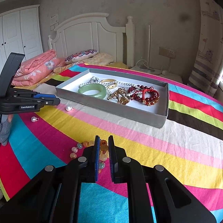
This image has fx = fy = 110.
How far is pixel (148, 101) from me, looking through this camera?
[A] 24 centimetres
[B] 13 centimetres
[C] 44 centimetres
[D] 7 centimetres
[A]
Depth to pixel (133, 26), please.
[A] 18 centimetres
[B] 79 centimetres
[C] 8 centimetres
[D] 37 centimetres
[B]
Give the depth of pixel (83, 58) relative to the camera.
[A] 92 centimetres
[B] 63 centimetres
[A]
